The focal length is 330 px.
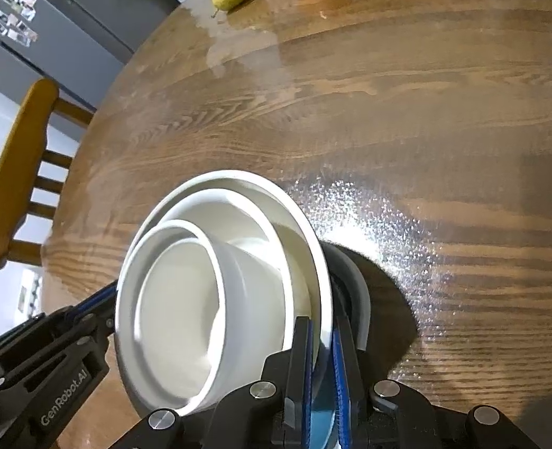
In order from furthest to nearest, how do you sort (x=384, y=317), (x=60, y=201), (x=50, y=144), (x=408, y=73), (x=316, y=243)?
(x=50, y=144) → (x=60, y=201) → (x=408, y=73) → (x=384, y=317) → (x=316, y=243)

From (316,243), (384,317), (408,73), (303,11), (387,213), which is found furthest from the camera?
(303,11)

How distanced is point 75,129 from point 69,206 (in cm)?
140.9

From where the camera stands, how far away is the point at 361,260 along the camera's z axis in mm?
188

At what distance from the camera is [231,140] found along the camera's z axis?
0.285m

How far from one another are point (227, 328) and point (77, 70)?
1.476 m

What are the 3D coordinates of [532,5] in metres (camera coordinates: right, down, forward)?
(0.226, -0.212, 0.179)

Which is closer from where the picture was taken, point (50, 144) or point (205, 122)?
point (205, 122)

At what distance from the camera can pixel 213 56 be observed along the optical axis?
368mm

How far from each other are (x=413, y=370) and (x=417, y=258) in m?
0.063

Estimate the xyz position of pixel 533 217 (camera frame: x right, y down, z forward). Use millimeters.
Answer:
(144, -6, 142)

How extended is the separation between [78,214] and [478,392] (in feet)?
1.626

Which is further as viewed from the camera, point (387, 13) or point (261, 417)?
point (387, 13)

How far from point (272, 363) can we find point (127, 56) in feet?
4.473

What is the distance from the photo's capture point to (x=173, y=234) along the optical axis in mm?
149

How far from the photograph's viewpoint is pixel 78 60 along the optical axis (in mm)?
1032

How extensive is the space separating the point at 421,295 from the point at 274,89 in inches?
8.63

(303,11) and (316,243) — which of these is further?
(303,11)

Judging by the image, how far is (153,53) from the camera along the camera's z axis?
1.629 ft

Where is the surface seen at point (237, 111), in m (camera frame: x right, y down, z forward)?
(-0.038, -0.107, 0.297)

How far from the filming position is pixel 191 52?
409mm

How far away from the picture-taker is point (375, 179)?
0.660ft

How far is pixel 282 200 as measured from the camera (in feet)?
0.437
